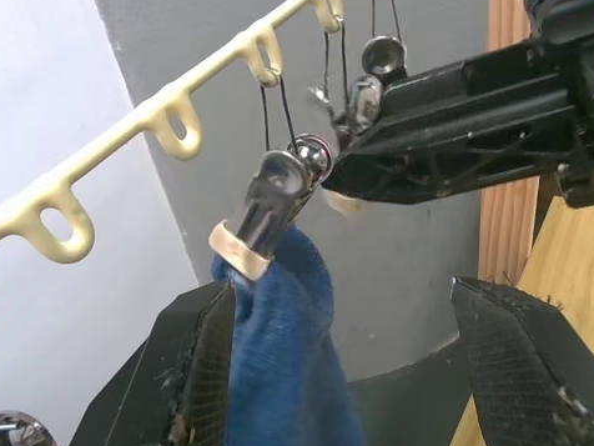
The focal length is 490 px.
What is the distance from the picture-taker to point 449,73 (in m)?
0.149

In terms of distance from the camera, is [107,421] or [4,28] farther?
[4,28]

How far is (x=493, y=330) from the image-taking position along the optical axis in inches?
3.26

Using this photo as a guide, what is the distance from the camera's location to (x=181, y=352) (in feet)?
0.228

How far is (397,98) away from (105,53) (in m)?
0.629

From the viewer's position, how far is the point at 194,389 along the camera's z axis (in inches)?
2.64

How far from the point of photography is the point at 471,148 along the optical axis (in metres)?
0.133

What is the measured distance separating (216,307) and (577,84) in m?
0.105

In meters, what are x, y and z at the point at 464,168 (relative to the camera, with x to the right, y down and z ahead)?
(0.046, -0.015, 0.136)

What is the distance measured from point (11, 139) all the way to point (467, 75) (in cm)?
59.1

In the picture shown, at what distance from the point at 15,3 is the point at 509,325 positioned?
660 mm

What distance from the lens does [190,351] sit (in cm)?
7.0

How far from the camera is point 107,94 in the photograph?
0.696 m

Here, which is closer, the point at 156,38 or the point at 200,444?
the point at 200,444

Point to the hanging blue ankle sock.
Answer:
(282,364)

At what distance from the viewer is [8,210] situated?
103mm

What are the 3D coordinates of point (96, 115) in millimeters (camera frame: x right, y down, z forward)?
(-279, -148, 688)

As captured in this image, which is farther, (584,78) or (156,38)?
(156,38)
